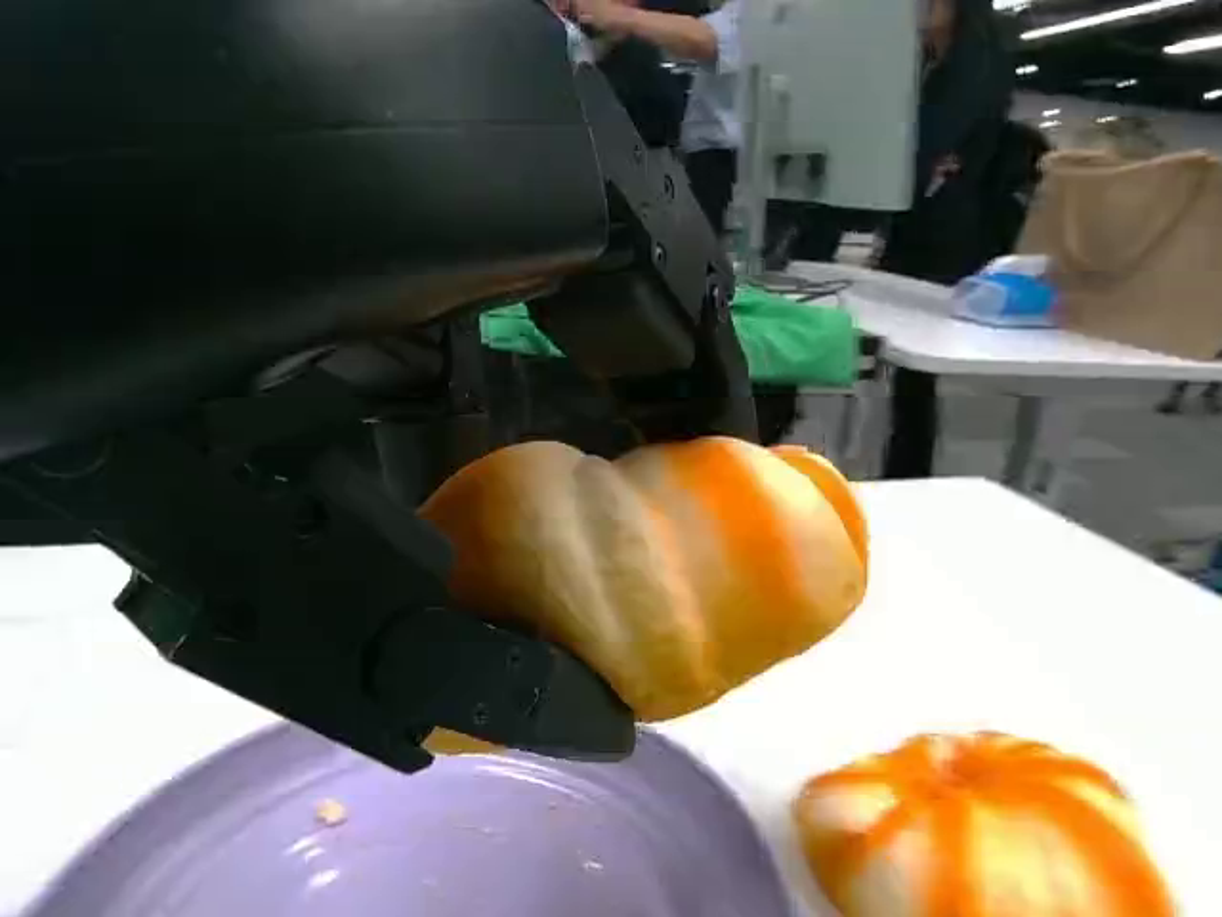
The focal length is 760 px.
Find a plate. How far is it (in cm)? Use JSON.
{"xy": [442, 841], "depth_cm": 23.7}
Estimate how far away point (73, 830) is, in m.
0.240
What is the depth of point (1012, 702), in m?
0.333
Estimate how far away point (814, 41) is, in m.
1.114
